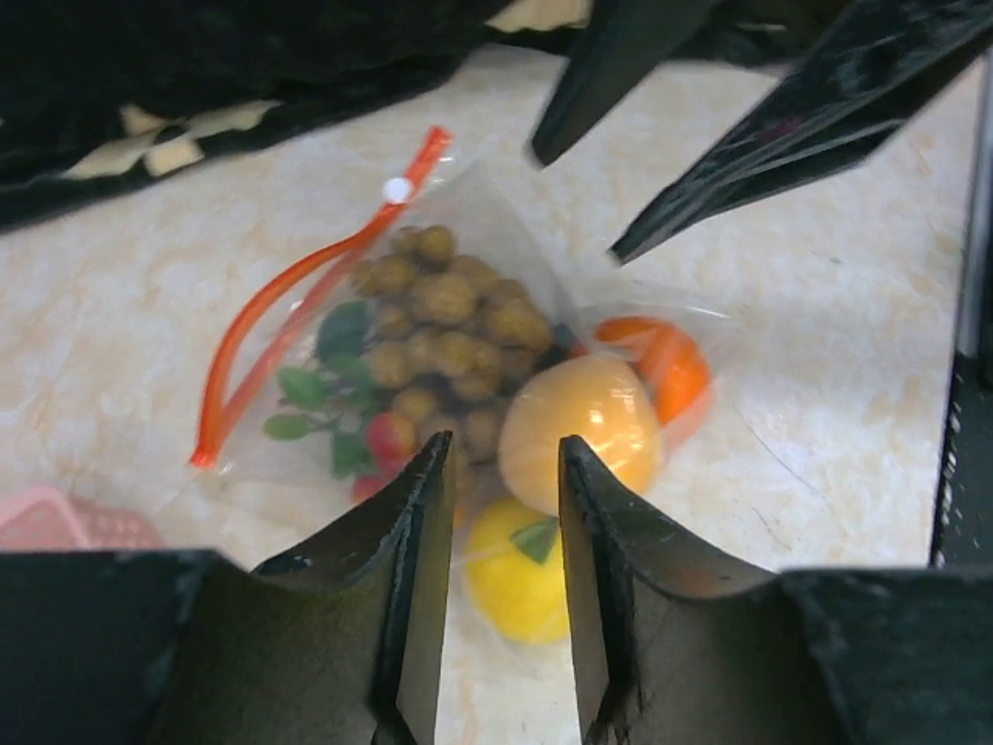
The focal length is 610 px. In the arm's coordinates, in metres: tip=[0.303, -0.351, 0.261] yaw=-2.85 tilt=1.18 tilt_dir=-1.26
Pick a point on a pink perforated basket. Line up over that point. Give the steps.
Pink perforated basket: pixel (42, 519)
Spot straight below the gripper: (532, 507)
Error right in the picture ≈ -0.263 m
Error up in the picture ≈ -0.003 m
Picture right, in the arm's axes = (cos(yaw), sin(yaw)) = (cos(-2.85), sin(-2.85)) = (-0.958, -0.287)
Picture up, in the arm's axes = (-sin(yaw), cos(yaw)) = (0.287, -0.958)
Move = error right * picture right + error up * picture up = -0.263 * (-0.958, -0.287) + (-0.003) * (0.287, -0.958) = (0.251, 0.078) m
Goal = tip + move = (0.303, -0.351) + (0.251, 0.078) = (0.554, -0.273) m
Length of the move = sqrt(0.251^2 + 0.078^2) = 0.263 m
Lined up before the move (within 0.02 m)? 0.263 >= 0.02, so no
